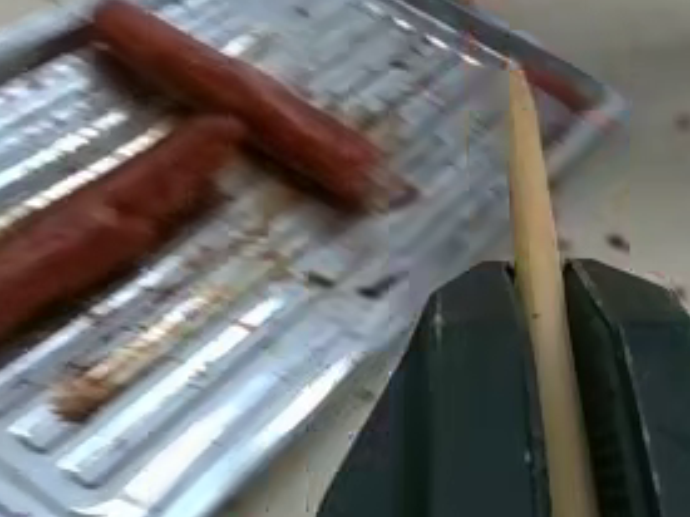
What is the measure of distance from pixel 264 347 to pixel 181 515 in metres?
0.046

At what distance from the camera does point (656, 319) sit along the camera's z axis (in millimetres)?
78

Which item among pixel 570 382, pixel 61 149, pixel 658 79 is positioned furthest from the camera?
pixel 658 79

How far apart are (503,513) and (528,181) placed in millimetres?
66

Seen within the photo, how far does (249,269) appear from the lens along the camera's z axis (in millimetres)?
231

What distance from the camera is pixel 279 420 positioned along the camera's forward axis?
0.643 ft

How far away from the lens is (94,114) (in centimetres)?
26.7

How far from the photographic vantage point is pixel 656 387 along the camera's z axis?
0.232 ft

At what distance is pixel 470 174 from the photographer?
268 millimetres

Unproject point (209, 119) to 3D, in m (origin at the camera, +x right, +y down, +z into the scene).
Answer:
(-0.033, -0.034, 0.249)

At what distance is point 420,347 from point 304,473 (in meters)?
0.117

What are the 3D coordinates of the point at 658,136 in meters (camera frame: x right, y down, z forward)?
(0.096, -0.038, 0.297)

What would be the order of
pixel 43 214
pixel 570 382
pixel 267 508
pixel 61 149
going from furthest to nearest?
1. pixel 61 149
2. pixel 43 214
3. pixel 267 508
4. pixel 570 382

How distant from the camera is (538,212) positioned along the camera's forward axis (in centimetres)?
11.2

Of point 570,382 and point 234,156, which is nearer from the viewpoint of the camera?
point 570,382

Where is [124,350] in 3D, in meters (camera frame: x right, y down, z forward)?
(-0.045, 0.019, 0.209)

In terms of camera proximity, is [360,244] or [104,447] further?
[360,244]

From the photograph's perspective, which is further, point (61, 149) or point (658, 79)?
point (658, 79)

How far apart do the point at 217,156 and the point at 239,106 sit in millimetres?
22

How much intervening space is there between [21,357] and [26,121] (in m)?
0.080

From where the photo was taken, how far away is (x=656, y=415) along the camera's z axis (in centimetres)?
6.8

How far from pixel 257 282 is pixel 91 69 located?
9.2 centimetres

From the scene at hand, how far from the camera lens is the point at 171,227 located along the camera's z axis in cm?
23.8
